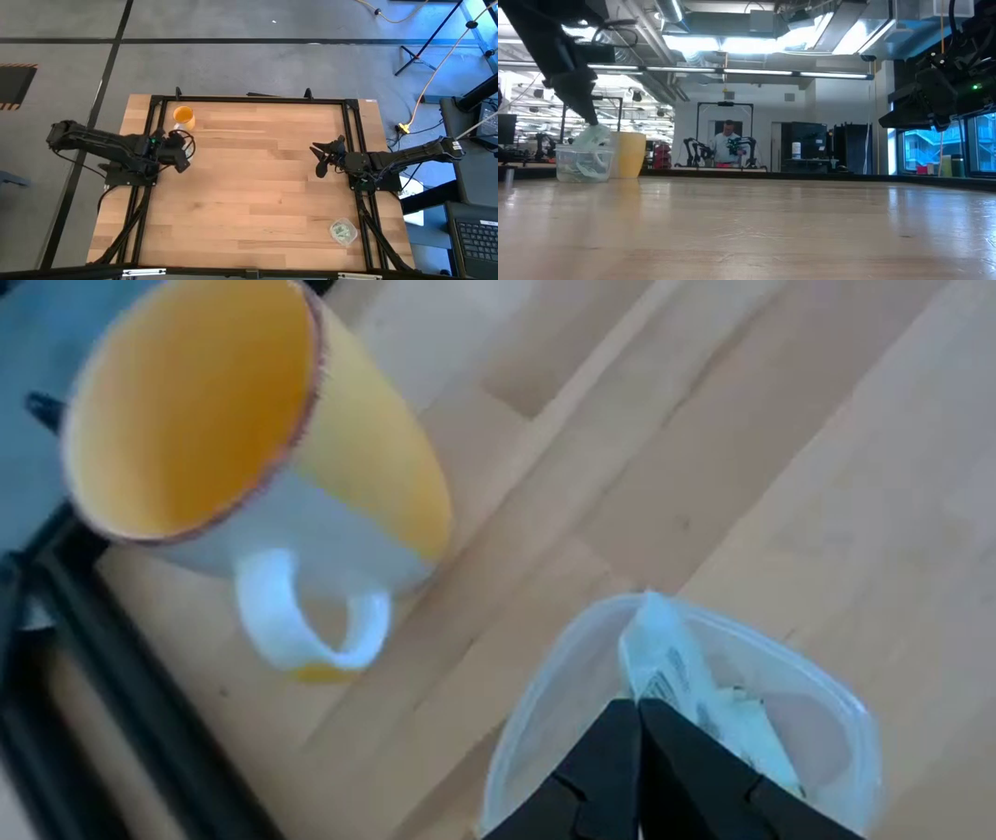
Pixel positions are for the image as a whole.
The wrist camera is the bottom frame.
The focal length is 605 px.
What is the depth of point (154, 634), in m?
0.28
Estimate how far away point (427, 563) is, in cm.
22.8
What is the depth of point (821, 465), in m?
0.21
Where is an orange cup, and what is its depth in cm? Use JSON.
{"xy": [238, 431], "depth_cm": 19.5}
